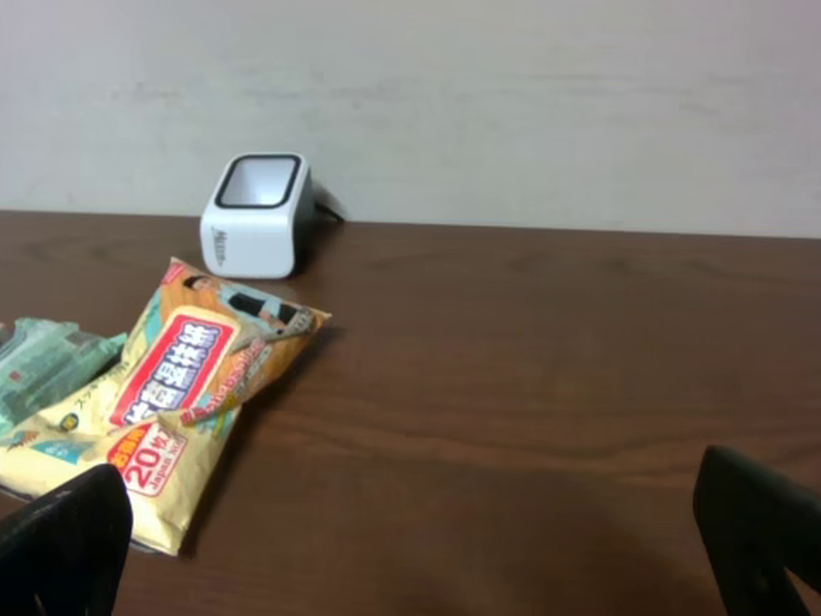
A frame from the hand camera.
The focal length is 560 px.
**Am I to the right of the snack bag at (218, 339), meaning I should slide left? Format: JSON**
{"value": true}

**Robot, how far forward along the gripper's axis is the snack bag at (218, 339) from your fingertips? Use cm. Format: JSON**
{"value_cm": 23.0}

